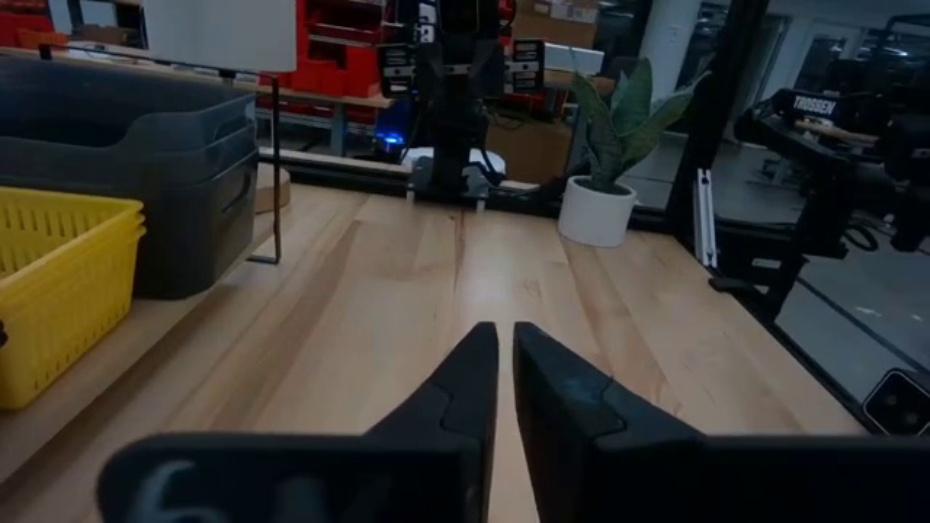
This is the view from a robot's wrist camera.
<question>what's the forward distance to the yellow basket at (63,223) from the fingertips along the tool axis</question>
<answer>About 192 mm.</answer>
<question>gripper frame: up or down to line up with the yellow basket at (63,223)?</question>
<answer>Down.</answer>
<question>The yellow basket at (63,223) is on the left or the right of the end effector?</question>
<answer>Left.</answer>
